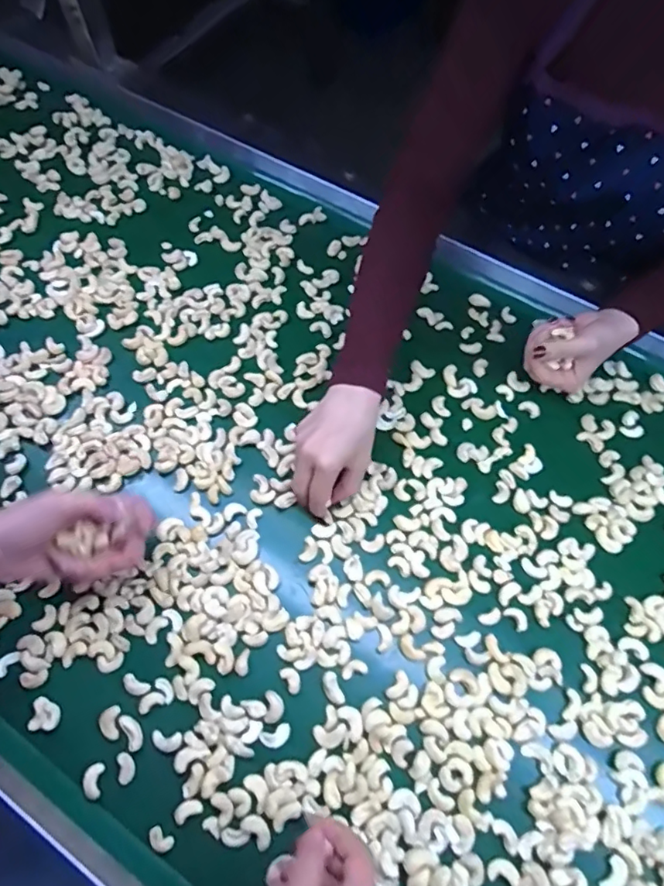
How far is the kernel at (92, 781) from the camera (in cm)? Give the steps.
Edge pixels: (97, 762), (90, 800)
Actual size: about 3.1 cm
Size in pixels = sqrt((97 - 90)^2 + (800 - 762)^2) = 39 px
Focal length: about 540 px
Distance = focal length * actual size / size in pixels = 540 * 3.1 / 39 = 42.9 cm
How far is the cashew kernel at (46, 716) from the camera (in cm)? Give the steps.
Edge pixels: (44, 696), (44, 732)
Actual size: about 2.9 cm
Size in pixels = 732 - 696 = 36 px
Distance = focal length * actual size / size in pixels = 540 * 2.9 / 36 = 43.5 cm
